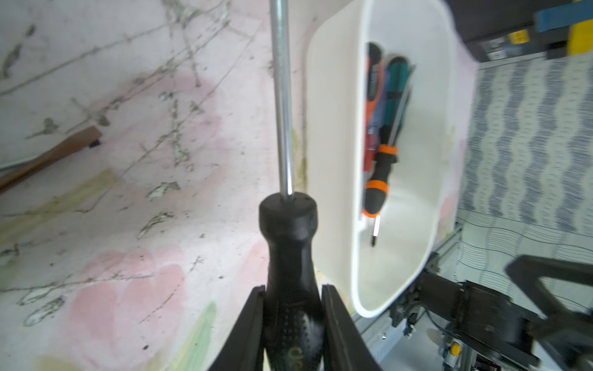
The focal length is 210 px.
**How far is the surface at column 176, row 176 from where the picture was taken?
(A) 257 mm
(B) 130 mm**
(B)

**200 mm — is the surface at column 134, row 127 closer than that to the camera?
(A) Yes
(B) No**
(A)

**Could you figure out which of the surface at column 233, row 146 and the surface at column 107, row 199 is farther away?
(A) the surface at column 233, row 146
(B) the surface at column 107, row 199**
(A)

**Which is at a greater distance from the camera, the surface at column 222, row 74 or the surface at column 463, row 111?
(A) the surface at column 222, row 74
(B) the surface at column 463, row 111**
(B)

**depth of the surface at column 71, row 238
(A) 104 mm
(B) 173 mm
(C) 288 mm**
(A)

